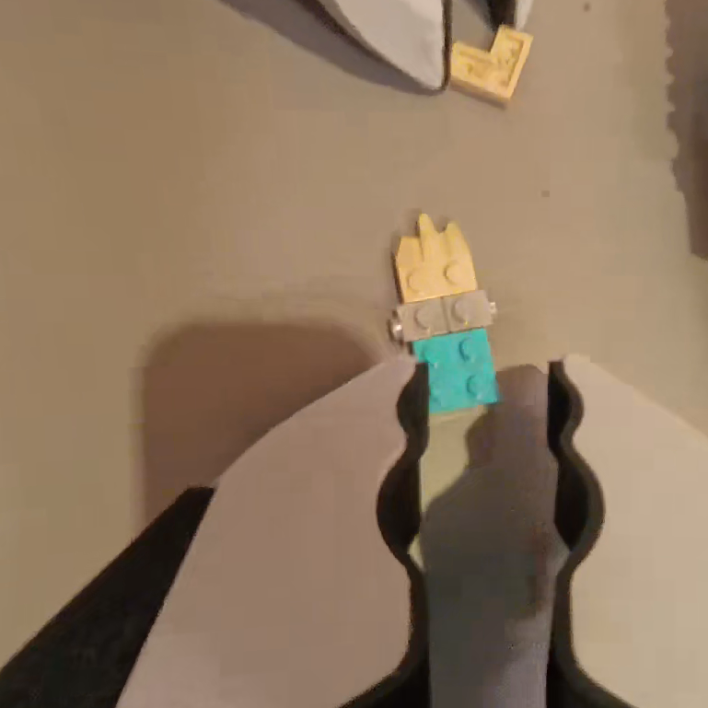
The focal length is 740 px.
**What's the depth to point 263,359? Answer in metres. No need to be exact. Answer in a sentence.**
It's about 0.17 m away.

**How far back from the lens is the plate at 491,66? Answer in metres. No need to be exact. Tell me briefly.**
Approximately 0.17 m.

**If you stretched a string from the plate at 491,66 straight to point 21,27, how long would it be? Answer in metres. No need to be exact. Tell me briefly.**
Close to 0.10 m.

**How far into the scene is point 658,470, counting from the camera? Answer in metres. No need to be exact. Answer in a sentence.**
The depth is 0.09 m.

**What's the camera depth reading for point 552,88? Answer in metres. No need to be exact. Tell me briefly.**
Somewhere near 0.18 m.

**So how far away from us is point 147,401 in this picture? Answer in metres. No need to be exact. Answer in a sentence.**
It's roughly 0.17 m from the lens.

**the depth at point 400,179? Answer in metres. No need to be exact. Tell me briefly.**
0.17 m or so.

